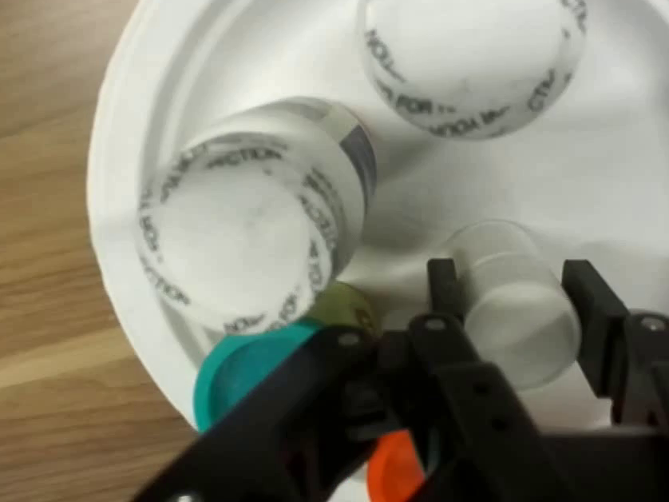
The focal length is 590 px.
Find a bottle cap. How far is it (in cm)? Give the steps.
Position in the image: (466, 22)
Endpoints: (362, 32), (585, 32)
Size in pixels = 585 − 362 = 223 px
Actual size ≈ 3.9 cm
Depth = focal length × actual size ÷ size in pixels = 590 × 3.9 ÷ 223 = 10.3 cm
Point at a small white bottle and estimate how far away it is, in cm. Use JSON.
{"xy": [518, 310], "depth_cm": 14.7}
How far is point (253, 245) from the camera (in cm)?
11.2
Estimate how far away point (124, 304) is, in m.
0.187
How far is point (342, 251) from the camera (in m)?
0.120
